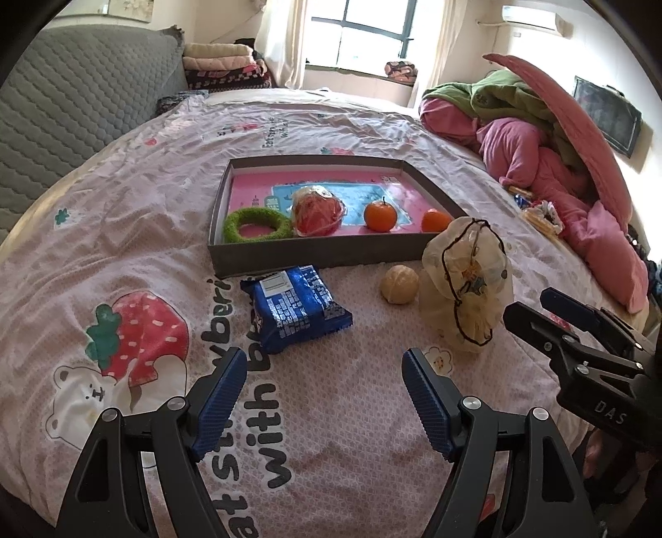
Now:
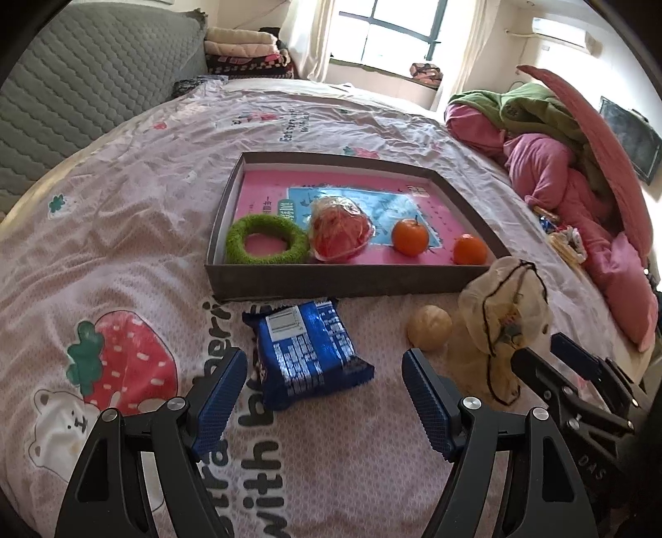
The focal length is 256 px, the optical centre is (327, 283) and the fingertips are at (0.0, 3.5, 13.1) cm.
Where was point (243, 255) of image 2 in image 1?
[238, 238]
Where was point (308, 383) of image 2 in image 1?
[297, 326]
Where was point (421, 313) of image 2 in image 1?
[390, 272]
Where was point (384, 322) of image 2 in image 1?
[361, 283]
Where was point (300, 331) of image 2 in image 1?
[288, 288]
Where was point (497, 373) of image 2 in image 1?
[467, 318]
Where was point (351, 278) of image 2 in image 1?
[329, 250]
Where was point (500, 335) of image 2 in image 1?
[466, 287]
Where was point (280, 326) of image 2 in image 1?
[271, 286]
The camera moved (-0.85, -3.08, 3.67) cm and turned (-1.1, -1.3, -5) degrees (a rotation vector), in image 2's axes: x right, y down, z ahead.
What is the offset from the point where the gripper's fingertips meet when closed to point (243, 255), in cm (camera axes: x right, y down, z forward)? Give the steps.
Same point in image 1: (238, 238)
Lens distortion: too large to triangulate
Depth ≈ 18.6 cm
Right of the camera ≈ -6.3 cm
Down from the camera ≈ -2.1 cm
Offset = (right, down, depth) − fingertips = (-6.3, -2.1, 18.6) − (0.0, 3.5, 13.1) = (-6.3, -5.6, 5.5) cm
Would the fingertips close on that exact spot? no
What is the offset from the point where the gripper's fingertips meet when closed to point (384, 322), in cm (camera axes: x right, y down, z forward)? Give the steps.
Same point in image 1: (361, 283)
Lens distortion: small
Without the rotation = (361, 283) rotated by (1.1, 1.3, 5) degrees = (367, 281)
Shift in y = 281 − 322 = -41 px
Pixels from centre = 281 − 283 = -2 px
Depth = (focal length × move down − pixels from centre × move ahead) ÷ shift = (256 × (-3.08) − (-2) × 3.67) ÷ (-41) = (-788.48 − (-7.34)) ÷ (-41) = -781.14 ÷ (-41) = 19.1 cm
Right of the camera ≈ 4.4 cm
Down from the camera ≈ 2.9 cm
Offset = (right, down, depth) − fingertips = (4.4, 2.9, 19.1) − (0.0, 3.5, 13.1) = (4.4, -0.6, 6.0) cm
Would the fingertips close on that exact spot? no
